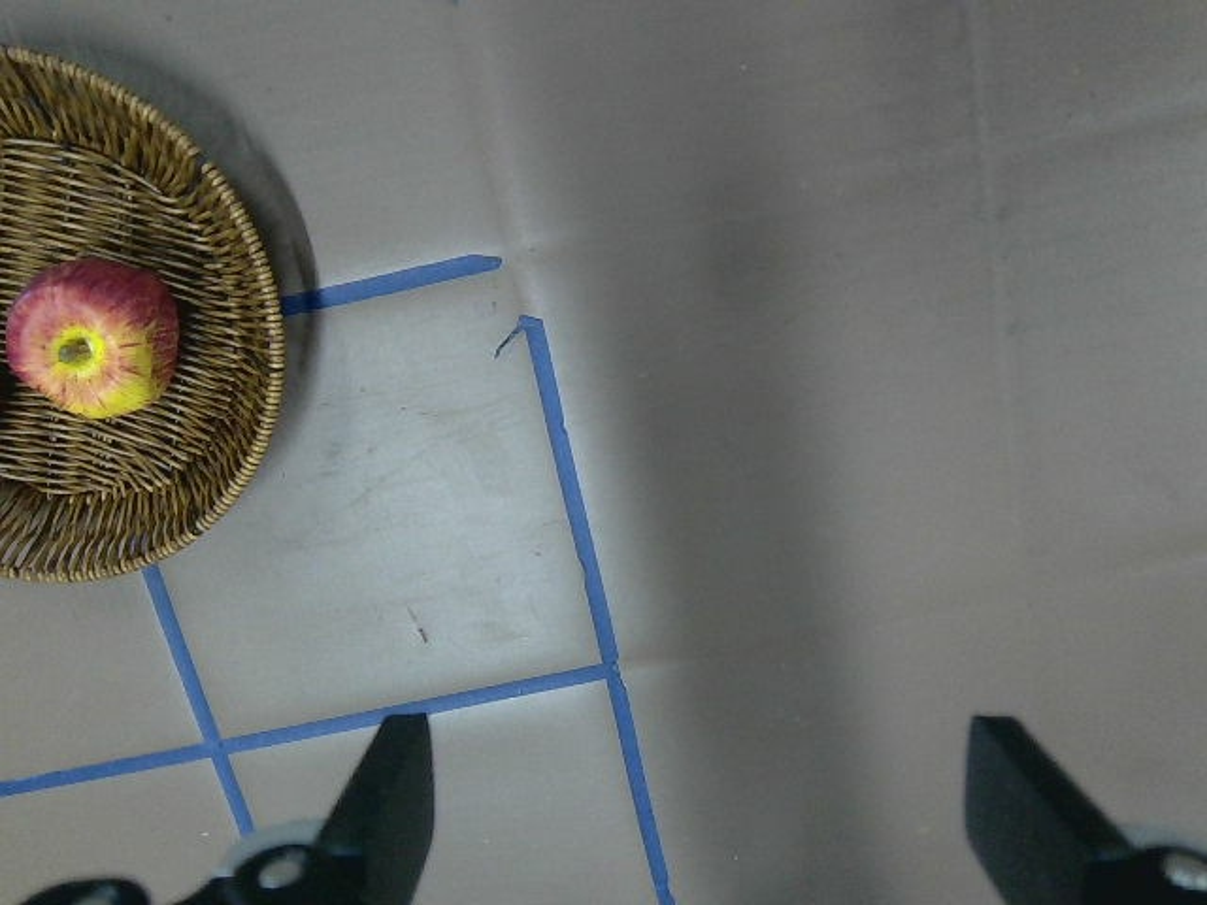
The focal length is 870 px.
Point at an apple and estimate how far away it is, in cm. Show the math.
Pixel: (95, 325)
Edges: (92, 257), (92, 417)
Size in pixels = 417 - 257 = 160 px
Physical size ≈ 7.1 cm
Distance from the camera = focal length * physical size / size in pixels = 870 * 7.1 / 160 = 38.6 cm
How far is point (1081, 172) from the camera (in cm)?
43.3
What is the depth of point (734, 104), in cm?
42.3
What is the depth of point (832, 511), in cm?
47.4
